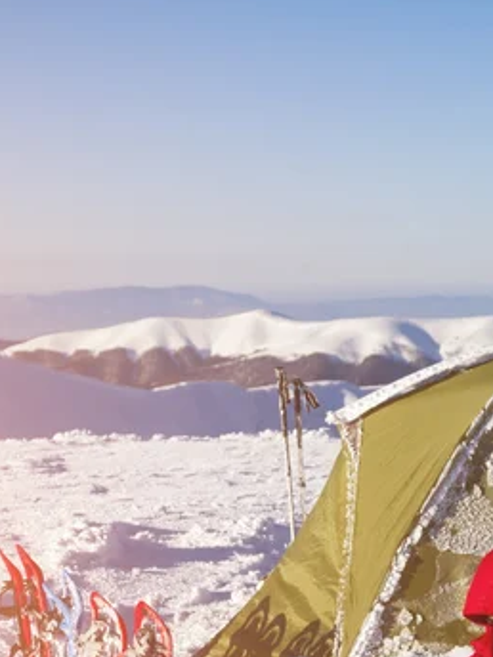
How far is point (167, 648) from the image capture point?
567cm

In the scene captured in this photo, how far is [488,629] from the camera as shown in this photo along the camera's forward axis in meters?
4.17

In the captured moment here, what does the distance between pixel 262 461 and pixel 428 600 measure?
35.2 ft

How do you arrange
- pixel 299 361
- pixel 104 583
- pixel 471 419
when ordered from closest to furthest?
pixel 471 419, pixel 104 583, pixel 299 361

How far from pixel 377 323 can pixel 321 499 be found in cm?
4181

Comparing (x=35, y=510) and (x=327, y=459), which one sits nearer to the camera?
(x=35, y=510)

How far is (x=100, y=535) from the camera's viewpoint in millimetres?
10415

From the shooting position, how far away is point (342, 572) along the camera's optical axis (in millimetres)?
6707

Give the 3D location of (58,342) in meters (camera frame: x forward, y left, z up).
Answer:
(47.45, 8.26, -0.67)

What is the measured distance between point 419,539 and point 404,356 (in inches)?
1532

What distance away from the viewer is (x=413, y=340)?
47.5 metres

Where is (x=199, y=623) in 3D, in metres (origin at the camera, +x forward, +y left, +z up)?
(7.87, 0.36, -2.22)

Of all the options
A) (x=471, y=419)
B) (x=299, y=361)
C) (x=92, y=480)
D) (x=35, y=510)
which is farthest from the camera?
(x=299, y=361)

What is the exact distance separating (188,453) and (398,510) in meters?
12.0

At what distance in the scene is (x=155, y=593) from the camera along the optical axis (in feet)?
29.1

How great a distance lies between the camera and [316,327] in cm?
4874

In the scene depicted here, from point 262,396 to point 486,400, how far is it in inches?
972

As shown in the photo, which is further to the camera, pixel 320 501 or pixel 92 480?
pixel 92 480

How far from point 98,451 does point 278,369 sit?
10.7 m

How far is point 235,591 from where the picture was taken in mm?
8699

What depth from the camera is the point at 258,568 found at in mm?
9565

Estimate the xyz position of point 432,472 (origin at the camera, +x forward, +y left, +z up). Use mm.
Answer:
(6393, -1140, -882)
